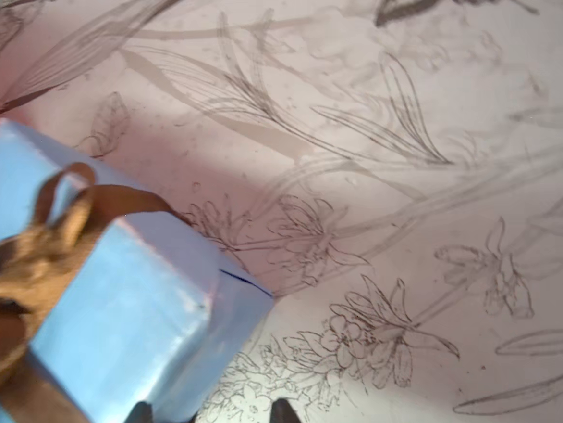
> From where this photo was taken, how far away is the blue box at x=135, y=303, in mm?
~101 mm
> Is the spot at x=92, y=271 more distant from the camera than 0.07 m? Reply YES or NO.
YES
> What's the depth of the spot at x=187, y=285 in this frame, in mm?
~101 mm
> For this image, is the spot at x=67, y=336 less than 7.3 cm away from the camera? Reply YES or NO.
NO
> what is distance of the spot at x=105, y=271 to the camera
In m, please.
~0.104 m
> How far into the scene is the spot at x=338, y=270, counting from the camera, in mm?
~173 mm
